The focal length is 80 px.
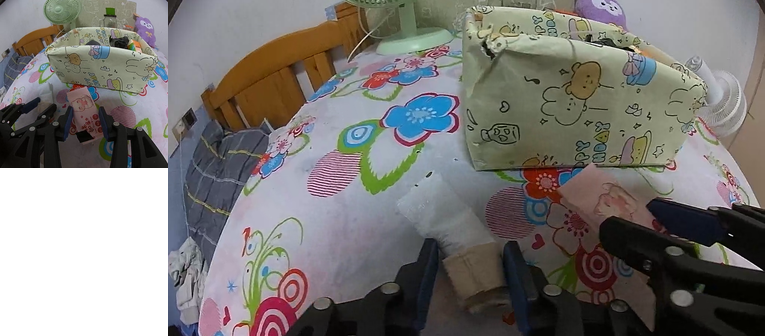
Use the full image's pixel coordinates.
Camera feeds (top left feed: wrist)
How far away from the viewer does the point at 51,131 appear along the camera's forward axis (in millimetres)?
62

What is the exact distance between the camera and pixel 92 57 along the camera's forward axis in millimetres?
111

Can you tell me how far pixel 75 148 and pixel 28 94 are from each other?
195 millimetres

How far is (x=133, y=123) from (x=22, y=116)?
0.258 m

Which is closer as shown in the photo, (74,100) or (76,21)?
(74,100)

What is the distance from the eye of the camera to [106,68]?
12.1cm

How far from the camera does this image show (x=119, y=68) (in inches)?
4.46

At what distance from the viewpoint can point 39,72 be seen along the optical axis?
9.86 inches

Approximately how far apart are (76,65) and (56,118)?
11.1 centimetres

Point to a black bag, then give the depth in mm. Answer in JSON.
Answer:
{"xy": [118, 42], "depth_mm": 126}

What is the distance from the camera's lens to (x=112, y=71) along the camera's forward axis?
0.405ft

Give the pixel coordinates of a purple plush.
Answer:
[146,28]

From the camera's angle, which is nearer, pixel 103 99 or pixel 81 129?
pixel 81 129

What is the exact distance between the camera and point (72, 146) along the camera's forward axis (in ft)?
0.348

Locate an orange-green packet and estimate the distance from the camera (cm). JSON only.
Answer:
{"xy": [135, 46], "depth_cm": 12.2}

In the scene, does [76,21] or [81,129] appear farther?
[76,21]

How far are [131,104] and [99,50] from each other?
12.1 cm

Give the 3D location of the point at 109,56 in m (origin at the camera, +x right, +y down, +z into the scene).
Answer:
(0.035, -0.038, 0.102)

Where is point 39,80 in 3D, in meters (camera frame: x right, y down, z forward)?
(-0.143, -0.012, 0.226)

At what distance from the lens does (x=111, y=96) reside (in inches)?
6.17

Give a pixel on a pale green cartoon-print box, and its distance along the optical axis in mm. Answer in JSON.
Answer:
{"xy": [99, 67], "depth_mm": 124}
